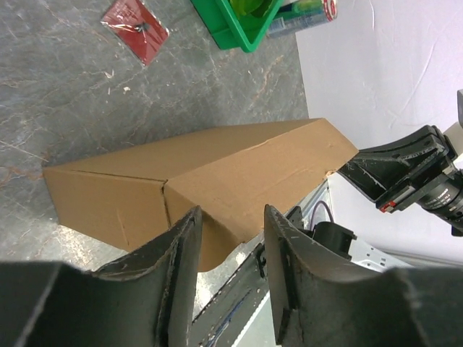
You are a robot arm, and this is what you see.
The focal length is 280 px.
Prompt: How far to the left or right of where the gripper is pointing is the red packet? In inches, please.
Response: 4.7 left

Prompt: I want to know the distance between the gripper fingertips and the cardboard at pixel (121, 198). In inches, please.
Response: 3.6

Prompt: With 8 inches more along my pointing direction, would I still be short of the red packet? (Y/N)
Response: Y.

